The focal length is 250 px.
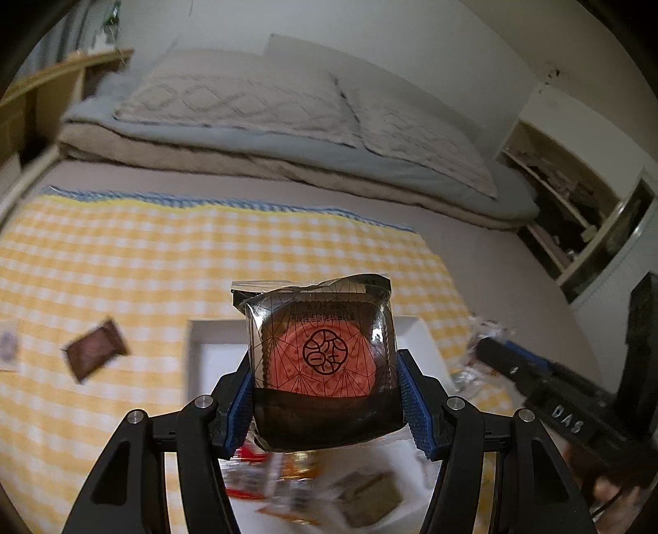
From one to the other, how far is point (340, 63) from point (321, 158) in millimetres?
549

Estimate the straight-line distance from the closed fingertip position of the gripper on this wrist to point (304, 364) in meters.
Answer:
0.039

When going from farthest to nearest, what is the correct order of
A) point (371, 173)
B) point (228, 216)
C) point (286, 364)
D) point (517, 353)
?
point (371, 173) > point (228, 216) > point (517, 353) > point (286, 364)

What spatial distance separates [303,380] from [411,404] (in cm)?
4.0

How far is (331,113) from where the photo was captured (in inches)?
24.25

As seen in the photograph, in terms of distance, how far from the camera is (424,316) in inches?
16.21

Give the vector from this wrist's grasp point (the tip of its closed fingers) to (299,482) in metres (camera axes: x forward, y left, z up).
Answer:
(0.058, 0.023, -0.142)

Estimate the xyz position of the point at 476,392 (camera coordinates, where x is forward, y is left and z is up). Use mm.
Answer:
(332, -233, -163)

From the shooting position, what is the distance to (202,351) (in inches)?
10.00

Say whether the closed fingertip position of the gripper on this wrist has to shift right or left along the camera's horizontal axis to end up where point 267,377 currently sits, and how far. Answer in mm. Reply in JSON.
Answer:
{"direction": "left", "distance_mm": 21}

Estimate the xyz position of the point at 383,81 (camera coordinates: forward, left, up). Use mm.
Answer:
(797, -237, 838)

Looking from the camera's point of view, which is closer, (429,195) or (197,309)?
(197,309)

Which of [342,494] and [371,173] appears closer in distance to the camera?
[342,494]

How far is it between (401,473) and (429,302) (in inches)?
11.68

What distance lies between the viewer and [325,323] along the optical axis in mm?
99

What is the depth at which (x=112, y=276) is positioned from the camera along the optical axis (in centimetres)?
25.6

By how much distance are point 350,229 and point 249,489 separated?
44.2cm

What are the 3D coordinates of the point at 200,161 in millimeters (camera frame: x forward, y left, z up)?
(492, 283, 285)

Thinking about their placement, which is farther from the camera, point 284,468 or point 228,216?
point 228,216

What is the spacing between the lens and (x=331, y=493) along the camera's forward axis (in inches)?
7.64

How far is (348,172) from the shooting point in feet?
2.062

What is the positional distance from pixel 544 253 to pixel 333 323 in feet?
5.129

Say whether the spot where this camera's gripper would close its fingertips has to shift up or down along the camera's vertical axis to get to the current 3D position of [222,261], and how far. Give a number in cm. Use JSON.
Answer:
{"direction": "up", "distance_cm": 7.1}

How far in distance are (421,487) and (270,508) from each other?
170mm

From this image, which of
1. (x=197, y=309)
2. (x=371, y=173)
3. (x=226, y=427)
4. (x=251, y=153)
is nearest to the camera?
(x=226, y=427)

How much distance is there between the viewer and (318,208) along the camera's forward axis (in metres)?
0.511

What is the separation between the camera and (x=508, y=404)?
333 millimetres
